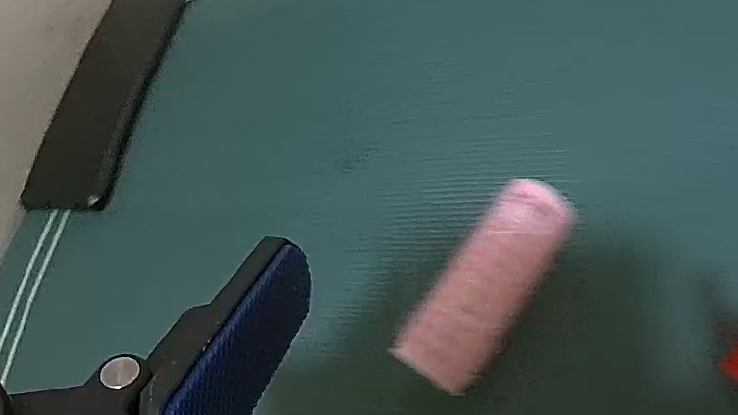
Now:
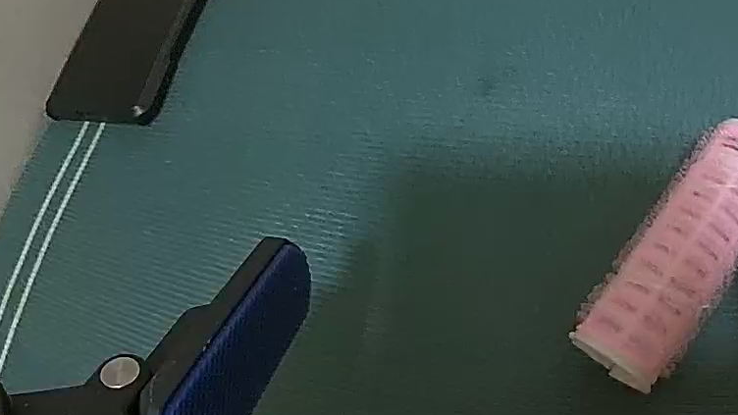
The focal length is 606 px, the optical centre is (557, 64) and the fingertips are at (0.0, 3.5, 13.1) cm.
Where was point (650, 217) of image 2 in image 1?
[451, 260]
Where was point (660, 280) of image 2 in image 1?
[458, 309]
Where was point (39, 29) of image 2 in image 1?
[10, 135]
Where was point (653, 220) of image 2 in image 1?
[452, 262]
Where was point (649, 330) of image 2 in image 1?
[447, 346]
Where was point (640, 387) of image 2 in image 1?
[448, 391]
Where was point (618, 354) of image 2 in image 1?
[424, 364]
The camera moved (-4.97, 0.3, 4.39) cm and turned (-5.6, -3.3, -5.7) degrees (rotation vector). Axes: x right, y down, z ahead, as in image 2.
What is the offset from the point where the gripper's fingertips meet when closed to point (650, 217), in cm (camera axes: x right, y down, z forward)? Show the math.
Same point in image 1: (451, 260)
Lens distortion: small
Corrected for the turn = (451, 260) rotated by (5.6, 3.3, 5.7) degrees = (473, 186)
Shift in x = 473 - 650 = -177 px
Pixels from centre = 473 - 557 = -84 px
Depth = (focal length · move right - pixels from centre · move ahead) / shift = (606 · (-4.97) - (-84) · 4.39) / (-177) = (-3011.82 - (-368.76)) / (-177) = -2643.06 / (-177) = 14.9 cm
Right of the camera ≈ 2.4 cm
Down from the camera ≈ 3.9 cm
From the fingertips = (right, down, depth) - fingertips = (2.4, 3.9, 14.9) - (0.0, 3.5, 13.1) = (2.4, 0.4, 1.8) cm
Is that point where the fingertips would close? no
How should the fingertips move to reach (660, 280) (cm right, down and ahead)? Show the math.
Same point in image 1: (458, 309)
Lens distortion: too large to triangulate
Estimated depth ≈ 13.1 cm
Right of the camera ≈ 2.4 cm
Down from the camera ≈ 4.9 cm
From the fingertips = (right, down, depth) - fingertips = (2.4, 4.9, 13.1) - (0.0, 3.5, 13.1) = (2.4, 1.4, 0.0) cm
Is that point where the fingertips would close? maybe
